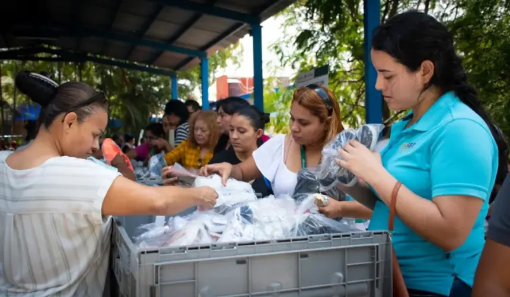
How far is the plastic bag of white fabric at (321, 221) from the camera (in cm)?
138.1
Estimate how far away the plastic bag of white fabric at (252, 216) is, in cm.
137.9
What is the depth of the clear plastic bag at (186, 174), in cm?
232.8
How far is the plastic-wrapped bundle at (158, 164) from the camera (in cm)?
414.1
